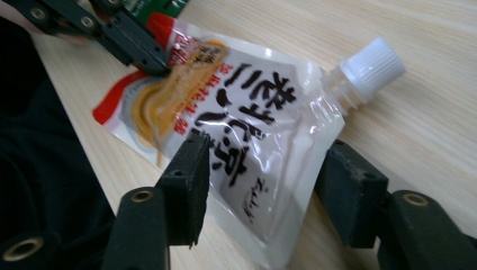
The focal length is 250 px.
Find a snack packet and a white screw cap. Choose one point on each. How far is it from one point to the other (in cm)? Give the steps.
Snack packet: pixel (249, 95), depth ≈ 11.7 cm
White screw cap: pixel (372, 66), depth ≈ 8.9 cm
Gap in the image plane ≈ 4.5 cm
Depth gap = 11.7 - 8.9 = 2.8 cm
Distance = √(gap in the image plane² + depth gap²) = √(4.5² + 2.8²) = 5.3 cm
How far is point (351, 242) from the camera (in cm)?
7.1
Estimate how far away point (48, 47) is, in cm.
25.9
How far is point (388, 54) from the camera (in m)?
0.088
